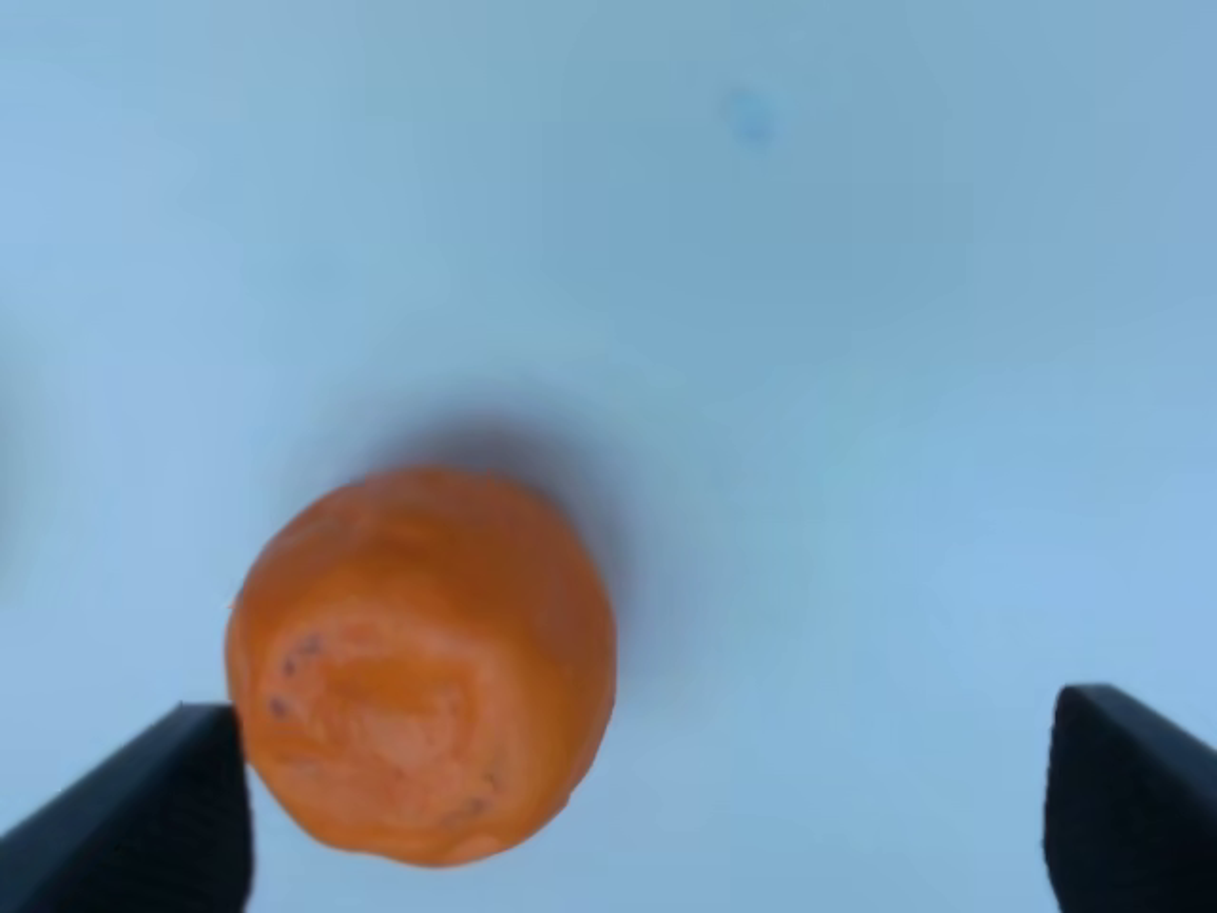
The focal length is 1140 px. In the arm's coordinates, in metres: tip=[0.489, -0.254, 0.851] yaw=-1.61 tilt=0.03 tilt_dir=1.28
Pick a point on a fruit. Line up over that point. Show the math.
Fruit: at (421, 651)
Where the gripper would land: (640, 387)
Error right in the image ≈ -0.035 m
Error up in the image ≈ -0.020 m
Image right, in the arm's axes = (cos(yaw), sin(yaw)) = (cos(-1.61), sin(-1.61)) = (-0.039, -0.999)
Image up, in the arm's axes = (-sin(yaw), cos(yaw)) = (0.999, -0.039)
Move = error right · image right + error up · image up = -0.035 · (-0.039, -0.999) + (-0.020) · (0.999, -0.039) = (-0.019, 0.036) m
Target = tip + move = (0.489, -0.254) + (-0.019, 0.036) = (0.470, -0.218) m
Distance to move = √((-0.019)² + 0.036²) = 0.041 m
Lined up to begin with (within 0.02 m)? 0.041 ≥ 0.02, so no
